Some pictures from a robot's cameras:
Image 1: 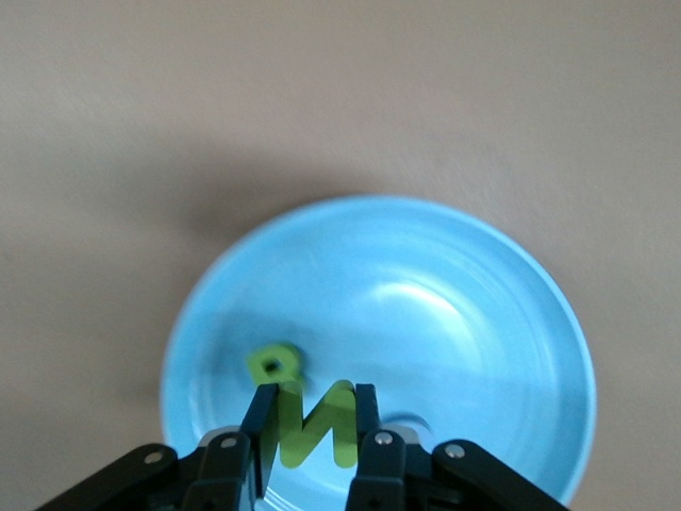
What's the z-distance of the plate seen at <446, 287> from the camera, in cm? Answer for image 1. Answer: Approximately 19.8 cm.
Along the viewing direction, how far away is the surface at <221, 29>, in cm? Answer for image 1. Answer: Depth: 19.2 cm.
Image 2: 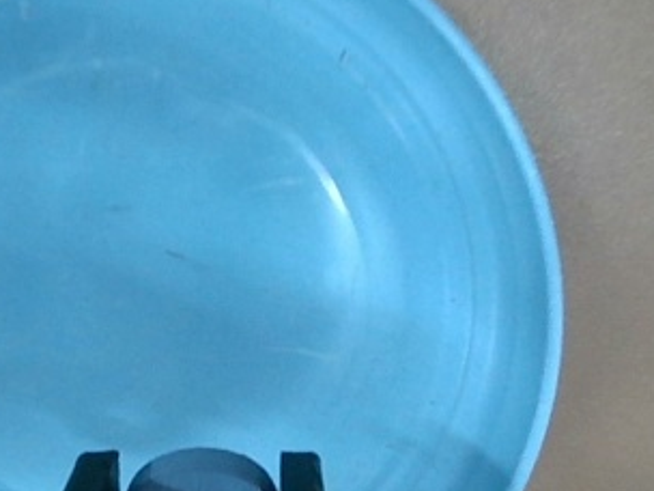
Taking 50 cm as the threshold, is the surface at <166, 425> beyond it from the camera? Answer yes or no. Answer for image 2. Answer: no
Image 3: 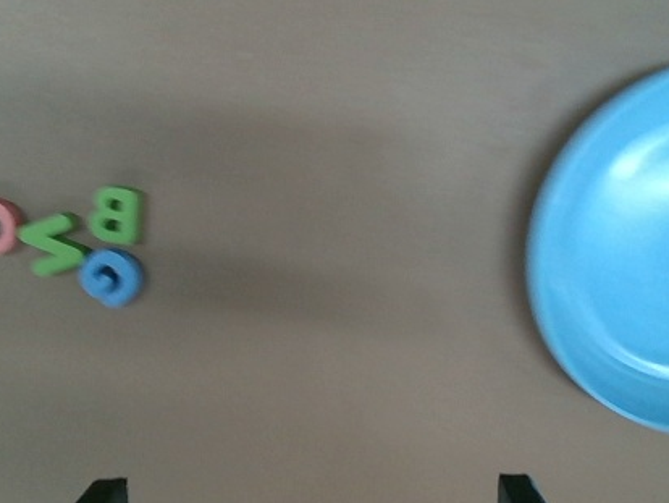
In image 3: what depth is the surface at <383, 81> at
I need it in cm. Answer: 33.2 cm from the camera.
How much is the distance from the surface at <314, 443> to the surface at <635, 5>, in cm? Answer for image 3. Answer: approx 29.9 cm
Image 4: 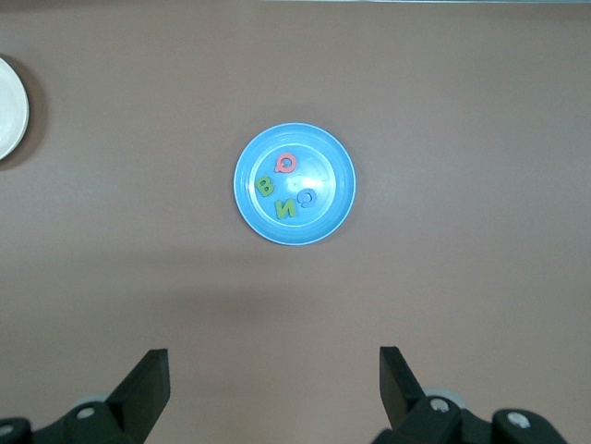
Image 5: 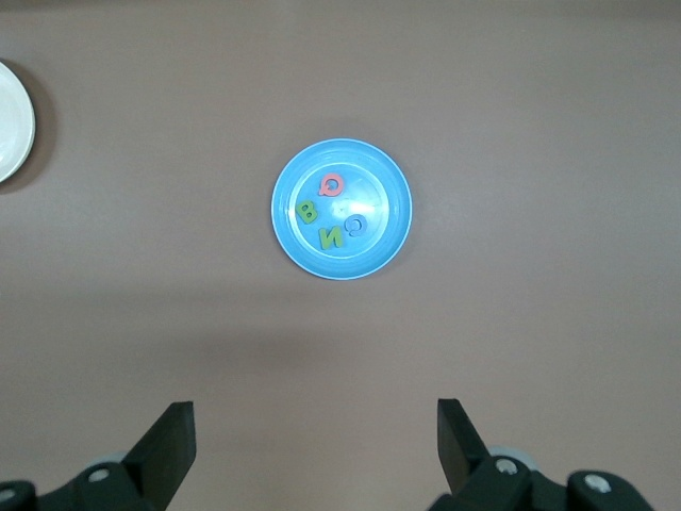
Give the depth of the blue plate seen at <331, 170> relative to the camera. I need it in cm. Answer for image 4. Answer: Close to 59.4 cm.
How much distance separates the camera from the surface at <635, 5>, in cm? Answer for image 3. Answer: Roughly 31.4 cm.
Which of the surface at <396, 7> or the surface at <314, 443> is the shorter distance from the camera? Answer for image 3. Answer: That would be the surface at <396, 7>.
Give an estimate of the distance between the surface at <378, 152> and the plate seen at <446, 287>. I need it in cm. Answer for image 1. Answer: Roughly 7.3 cm in a straight line.
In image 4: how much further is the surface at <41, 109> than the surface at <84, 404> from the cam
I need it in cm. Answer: About 49.5 cm further away.
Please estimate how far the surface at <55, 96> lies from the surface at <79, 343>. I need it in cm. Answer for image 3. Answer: Looks like 14.3 cm.
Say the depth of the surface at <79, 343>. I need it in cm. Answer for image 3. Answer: I'd estimate 37.5 cm.
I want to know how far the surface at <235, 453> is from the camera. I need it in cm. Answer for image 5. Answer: The camera is 61.9 cm from the surface at <235, 453>.
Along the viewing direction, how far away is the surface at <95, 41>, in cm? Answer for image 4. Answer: I'd estimate 59.7 cm.
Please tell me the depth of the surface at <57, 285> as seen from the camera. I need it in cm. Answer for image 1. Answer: 20.7 cm or so.
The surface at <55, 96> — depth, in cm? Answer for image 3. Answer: That's 34.8 cm.
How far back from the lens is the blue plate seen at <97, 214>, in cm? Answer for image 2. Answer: I'd say 19.1 cm.
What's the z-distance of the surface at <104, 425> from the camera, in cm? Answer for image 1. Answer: Around 21.6 cm.
